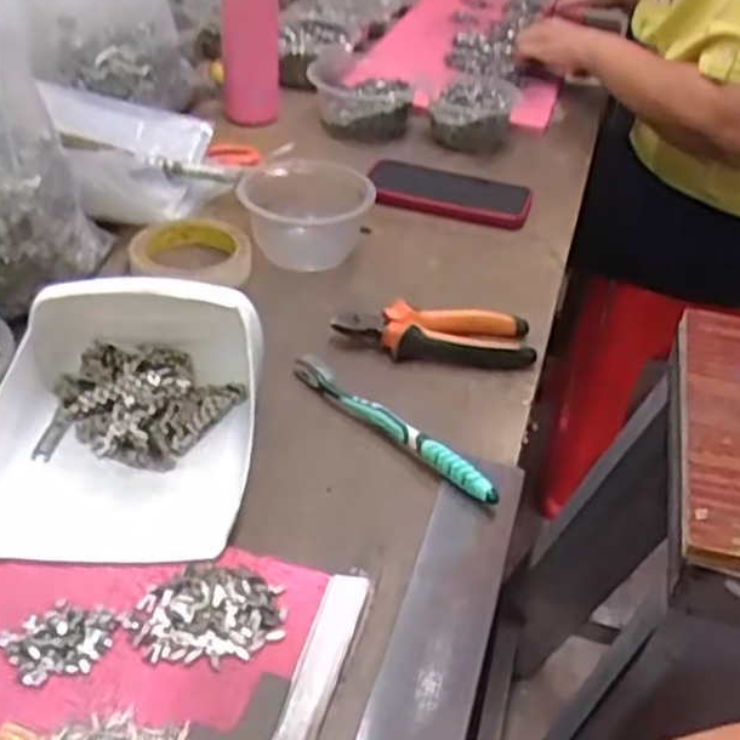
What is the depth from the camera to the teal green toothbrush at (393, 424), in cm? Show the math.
Opposite edges: (295, 359), (499, 500)
Real size parallel to the image plane ≈ 16.5 cm
Size in pixels = √((499 - 295)² + (500 - 359)²) = 248 px
Focal length ≈ 870 px
Depth = focal length × real size / size in pixels = 870 × 16.5 / 248 = 57.9 cm
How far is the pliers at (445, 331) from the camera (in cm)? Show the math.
Opposite edges: (331, 327), (533, 348)
Real size parallel to the image plane ≈ 15.6 cm
Size in pixels = √((533 - 331)² + (348 - 327)²) = 203 px
Depth = focal length × real size / size in pixels = 870 × 15.6 / 203 = 66.9 cm
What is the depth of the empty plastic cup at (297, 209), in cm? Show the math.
Opposite edges: (236, 196), (376, 196)
Real size parallel to the image plane ≈ 12.4 cm
Size in pixels = 376 - 236 = 140 px
Depth = focal length × real size / size in pixels = 870 × 12.4 / 140 = 77.1 cm
